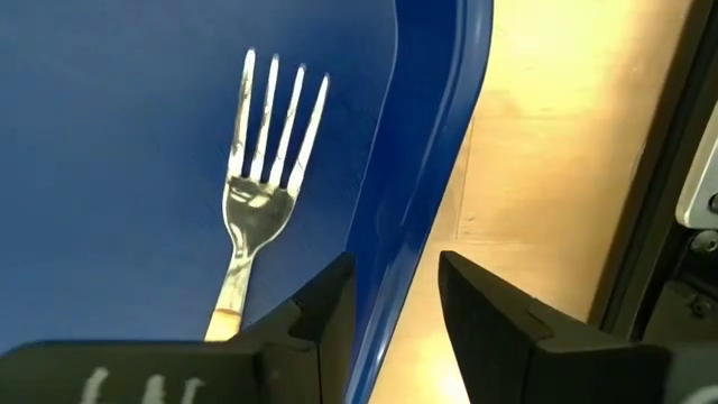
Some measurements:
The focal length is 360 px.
farther from camera: the spot at (x=286, y=137) than the spot at (x=407, y=297)? Write 1 for yes and 0 for no. 0
Camera distance of the spot at (x=245, y=265)? Approximately 5.6 inches.
Camera distance of the spot at (x=496, y=187)? Approximately 5.3 inches.
Estimate, in the real 3D scene, the distance from the spot at (x=135, y=332) to the spot at (x=286, y=137). Approximately 4.2 inches.
how far between the spot at (x=463, y=343) and the spot at (x=245, y=265) Approximately 3.5 inches.
